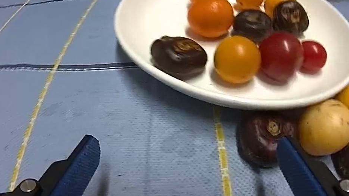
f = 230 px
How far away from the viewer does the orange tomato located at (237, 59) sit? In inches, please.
6.5 inches
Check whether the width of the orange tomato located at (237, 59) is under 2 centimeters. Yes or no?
No
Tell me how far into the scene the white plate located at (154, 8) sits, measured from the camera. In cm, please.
26.4 centimeters
